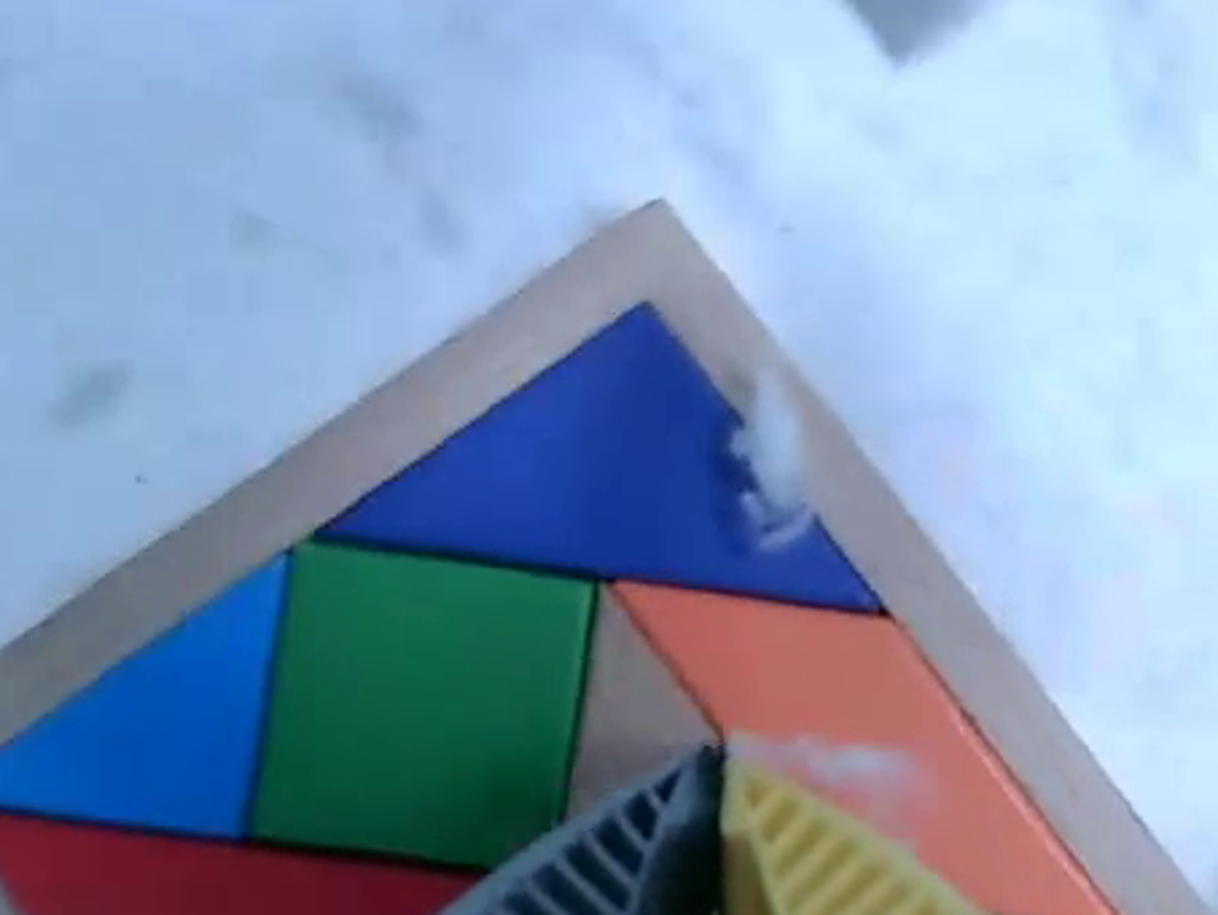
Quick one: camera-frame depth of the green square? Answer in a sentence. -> The camera is separated from the green square by 148 mm.
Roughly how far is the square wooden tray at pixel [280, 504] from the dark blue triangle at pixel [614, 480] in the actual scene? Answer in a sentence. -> The dark blue triangle at pixel [614, 480] lies at a distance from the square wooden tray of about 41 mm.
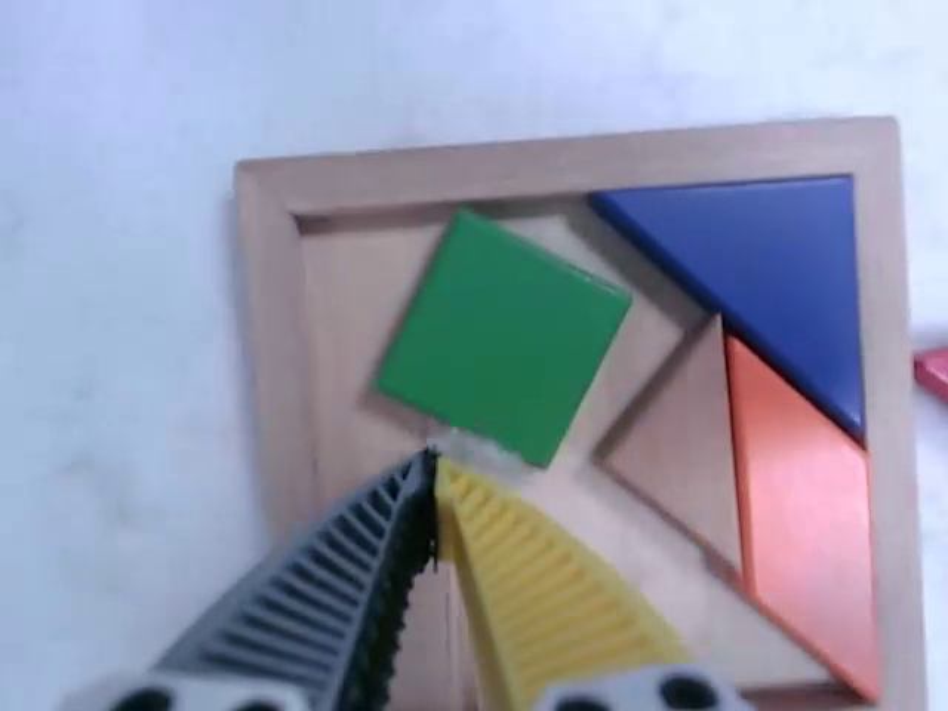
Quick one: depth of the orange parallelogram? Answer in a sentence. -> The camera is separated from the orange parallelogram by 125 mm.
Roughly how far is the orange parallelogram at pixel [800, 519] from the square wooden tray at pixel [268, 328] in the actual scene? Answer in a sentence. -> The square wooden tray lies at a distance from the orange parallelogram of about 105 mm.
